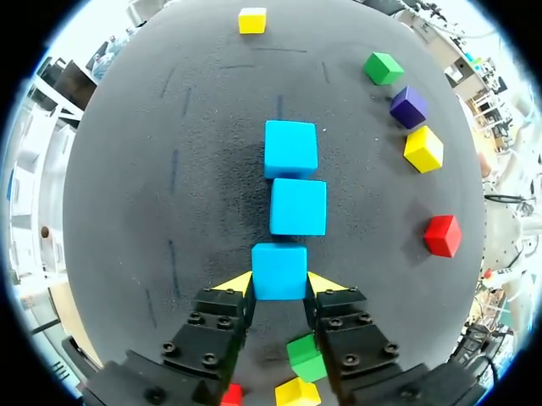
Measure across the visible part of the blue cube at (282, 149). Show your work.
Physical span ≈ 3.0 cm
Edges: (264, 149), (317, 149)
Span in pixels = 317 − 264 = 53 px
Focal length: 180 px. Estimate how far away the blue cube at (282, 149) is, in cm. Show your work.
Distance from the camera = focal length × physical span ÷ span in pixels = 180 × 3.0 ÷ 53 = 10.2 cm
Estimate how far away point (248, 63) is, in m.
0.13
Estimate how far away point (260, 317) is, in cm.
11.4
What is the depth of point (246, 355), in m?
0.11
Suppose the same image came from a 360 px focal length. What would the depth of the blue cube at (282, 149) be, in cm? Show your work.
Distance from the camera = focal length × physical span ÷ span in pixels = 360 × 3.0 ÷ 53 = 20.4 cm
